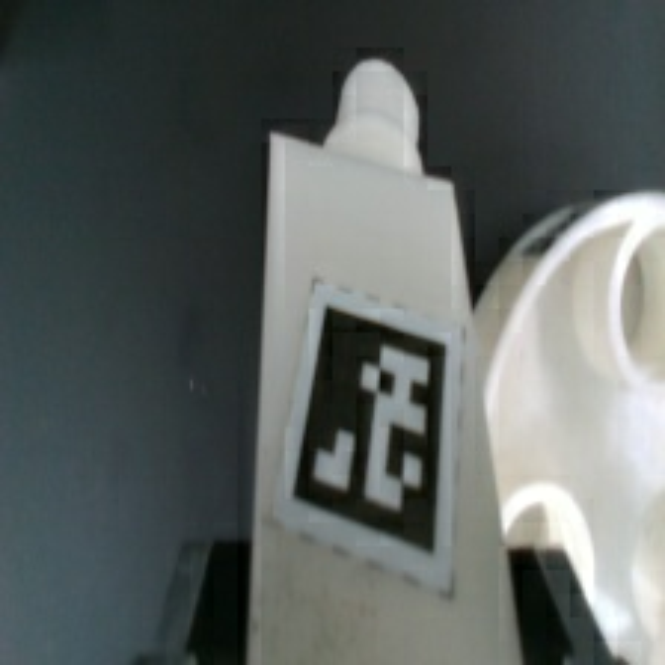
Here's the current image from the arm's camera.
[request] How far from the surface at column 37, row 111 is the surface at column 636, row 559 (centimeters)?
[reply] 22.0 cm.
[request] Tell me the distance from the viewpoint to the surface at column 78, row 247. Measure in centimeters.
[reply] 16.3 cm.
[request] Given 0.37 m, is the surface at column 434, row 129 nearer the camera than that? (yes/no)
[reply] Yes.
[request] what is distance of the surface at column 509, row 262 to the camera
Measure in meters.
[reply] 0.160 m.
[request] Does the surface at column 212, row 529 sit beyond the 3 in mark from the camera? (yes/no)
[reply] Yes.
